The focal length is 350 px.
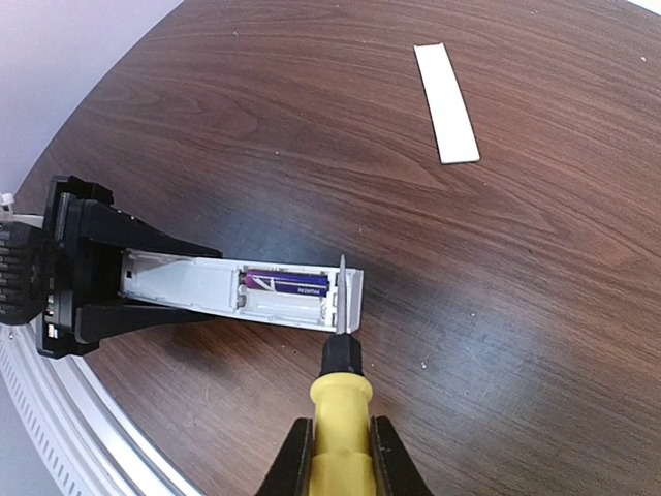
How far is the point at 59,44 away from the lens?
0.41 metres

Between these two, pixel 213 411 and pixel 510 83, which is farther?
pixel 510 83

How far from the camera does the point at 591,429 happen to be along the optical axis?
149 millimetres

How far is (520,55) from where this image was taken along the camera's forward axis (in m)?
0.28

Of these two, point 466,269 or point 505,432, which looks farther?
point 466,269

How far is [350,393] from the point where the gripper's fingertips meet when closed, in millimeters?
14

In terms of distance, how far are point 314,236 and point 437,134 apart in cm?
12.2

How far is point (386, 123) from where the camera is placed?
0.27 metres

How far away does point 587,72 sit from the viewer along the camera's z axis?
0.820 feet

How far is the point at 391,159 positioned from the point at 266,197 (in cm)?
10.0

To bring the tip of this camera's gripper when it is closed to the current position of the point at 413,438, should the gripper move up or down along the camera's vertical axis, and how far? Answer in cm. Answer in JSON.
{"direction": "down", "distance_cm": 5.5}

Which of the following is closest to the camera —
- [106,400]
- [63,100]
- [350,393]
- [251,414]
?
[350,393]

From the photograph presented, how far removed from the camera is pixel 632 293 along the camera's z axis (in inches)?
6.77

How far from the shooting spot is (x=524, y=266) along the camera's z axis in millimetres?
200

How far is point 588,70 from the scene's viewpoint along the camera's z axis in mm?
251

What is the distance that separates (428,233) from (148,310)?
0.18 m

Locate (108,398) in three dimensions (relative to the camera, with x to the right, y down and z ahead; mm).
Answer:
(-189, 127, 231)

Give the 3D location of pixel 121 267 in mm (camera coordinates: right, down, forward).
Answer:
(-134, 13, 191)

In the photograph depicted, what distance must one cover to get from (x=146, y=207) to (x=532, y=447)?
0.36 m

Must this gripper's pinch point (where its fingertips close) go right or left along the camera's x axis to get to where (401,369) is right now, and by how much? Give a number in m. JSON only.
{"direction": "right", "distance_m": 0.037}

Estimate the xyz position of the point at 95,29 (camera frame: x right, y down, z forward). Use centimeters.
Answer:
(-43.4, -39.1, 44.5)

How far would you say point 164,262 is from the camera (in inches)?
7.13

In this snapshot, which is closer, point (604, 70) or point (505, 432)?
point (505, 432)

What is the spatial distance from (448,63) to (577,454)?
32.5 cm

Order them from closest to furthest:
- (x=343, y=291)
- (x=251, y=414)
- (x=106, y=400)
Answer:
1. (x=343, y=291)
2. (x=251, y=414)
3. (x=106, y=400)

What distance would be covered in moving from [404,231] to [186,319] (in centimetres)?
14.6

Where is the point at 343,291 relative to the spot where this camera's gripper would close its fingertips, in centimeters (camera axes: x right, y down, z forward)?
(0.2, -3.4, 6.0)
